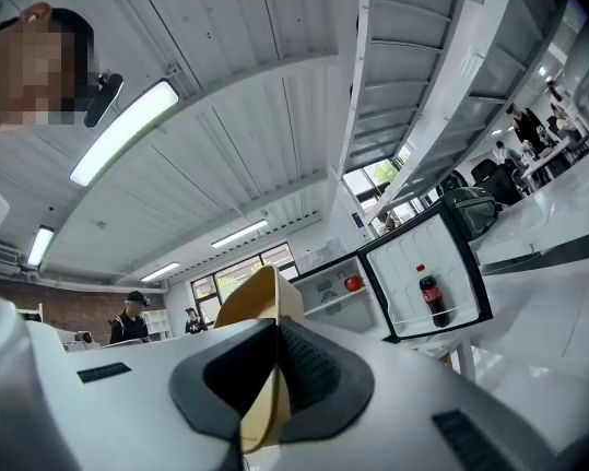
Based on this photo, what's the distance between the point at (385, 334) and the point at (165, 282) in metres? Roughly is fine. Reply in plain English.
The direct distance between the point at (385, 334) and the point at (165, 282) works out to 5.6 meters.
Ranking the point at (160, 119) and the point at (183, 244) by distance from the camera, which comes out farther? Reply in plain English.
Given the point at (160, 119) and the point at (183, 244), the farther one from the lens is the point at (183, 244).
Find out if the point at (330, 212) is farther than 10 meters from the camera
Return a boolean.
False
